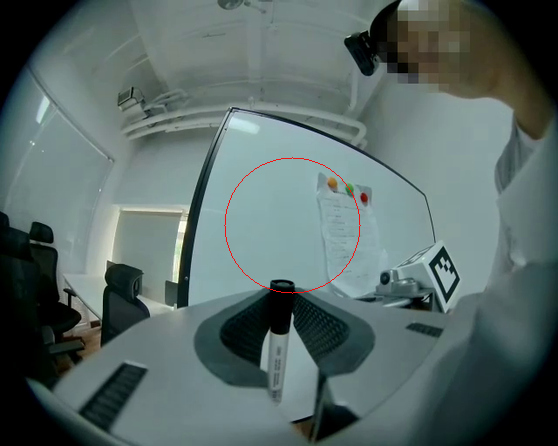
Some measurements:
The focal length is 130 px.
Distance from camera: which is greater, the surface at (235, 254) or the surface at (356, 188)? the surface at (356, 188)
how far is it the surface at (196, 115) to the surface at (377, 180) 197.3cm
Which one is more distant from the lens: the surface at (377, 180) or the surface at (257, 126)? the surface at (377, 180)
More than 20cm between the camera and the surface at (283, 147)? yep
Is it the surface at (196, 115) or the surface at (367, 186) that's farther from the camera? the surface at (196, 115)
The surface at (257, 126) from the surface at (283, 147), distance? 9.8cm
